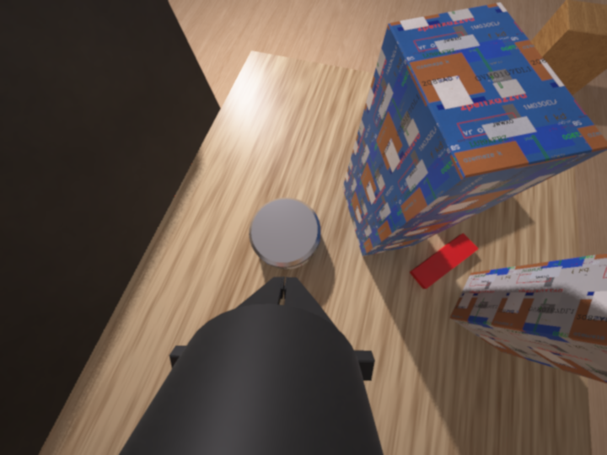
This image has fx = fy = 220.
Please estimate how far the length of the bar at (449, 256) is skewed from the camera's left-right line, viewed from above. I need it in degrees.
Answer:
34°
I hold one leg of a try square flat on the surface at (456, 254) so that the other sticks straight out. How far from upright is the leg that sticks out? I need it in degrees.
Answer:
0°
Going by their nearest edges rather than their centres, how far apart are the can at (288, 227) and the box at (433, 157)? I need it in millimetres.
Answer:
45 mm
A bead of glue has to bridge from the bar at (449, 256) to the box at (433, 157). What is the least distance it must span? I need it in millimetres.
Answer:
22 mm
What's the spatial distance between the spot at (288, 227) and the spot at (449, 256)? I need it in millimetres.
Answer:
196 mm
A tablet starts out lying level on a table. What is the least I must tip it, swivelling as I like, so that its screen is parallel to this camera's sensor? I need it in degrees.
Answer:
18°
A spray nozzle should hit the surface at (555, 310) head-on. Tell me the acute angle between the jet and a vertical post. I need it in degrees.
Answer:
90°
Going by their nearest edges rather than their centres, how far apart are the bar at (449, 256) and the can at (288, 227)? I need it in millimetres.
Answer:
114 mm
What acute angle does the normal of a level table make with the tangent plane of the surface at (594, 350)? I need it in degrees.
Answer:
0°
